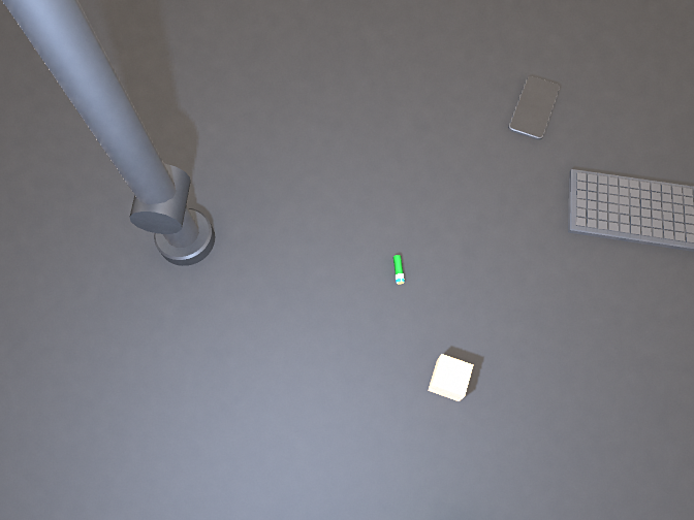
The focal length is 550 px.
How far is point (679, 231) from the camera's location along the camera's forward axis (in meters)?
0.99

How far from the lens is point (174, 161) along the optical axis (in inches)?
42.27

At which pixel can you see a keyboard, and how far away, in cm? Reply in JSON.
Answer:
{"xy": [686, 218], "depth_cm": 100.0}

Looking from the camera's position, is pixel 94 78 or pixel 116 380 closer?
pixel 94 78

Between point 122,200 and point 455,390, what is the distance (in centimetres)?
69.4

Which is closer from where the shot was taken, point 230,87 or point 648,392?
point 648,392

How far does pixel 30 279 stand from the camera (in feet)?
3.21

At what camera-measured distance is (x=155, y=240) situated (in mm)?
970

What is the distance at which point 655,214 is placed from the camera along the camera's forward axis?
100.3 cm

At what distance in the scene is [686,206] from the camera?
100.9 centimetres

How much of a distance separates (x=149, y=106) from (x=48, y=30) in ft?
2.08

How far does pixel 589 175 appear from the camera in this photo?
103.5cm

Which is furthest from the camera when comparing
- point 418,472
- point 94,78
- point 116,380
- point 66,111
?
point 66,111

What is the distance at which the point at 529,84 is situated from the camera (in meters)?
1.13

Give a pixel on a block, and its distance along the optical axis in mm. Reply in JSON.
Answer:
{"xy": [450, 378], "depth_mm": 855}

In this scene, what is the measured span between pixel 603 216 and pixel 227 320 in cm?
69.2

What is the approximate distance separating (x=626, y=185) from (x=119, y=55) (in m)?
1.06

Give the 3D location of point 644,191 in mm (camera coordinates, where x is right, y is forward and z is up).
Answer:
(545, 1022, 126)

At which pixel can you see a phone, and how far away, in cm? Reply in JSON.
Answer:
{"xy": [534, 107], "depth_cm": 110.8}

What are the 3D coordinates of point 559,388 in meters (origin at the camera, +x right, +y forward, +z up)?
(0.342, 0.899, -0.208)
